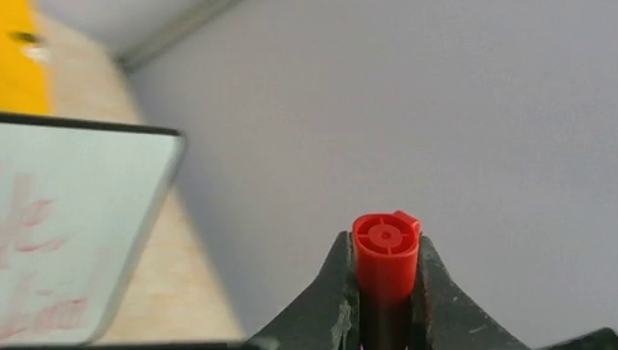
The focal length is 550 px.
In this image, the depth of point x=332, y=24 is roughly 91.1 cm.
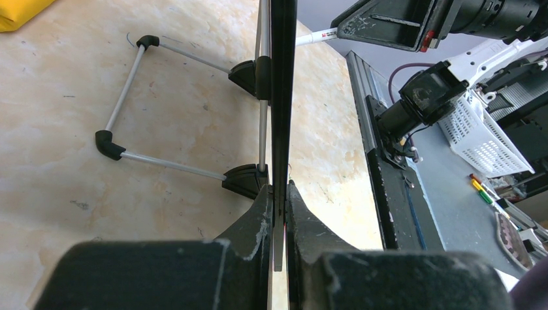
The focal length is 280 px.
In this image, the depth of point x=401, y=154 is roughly 52.4 cm.
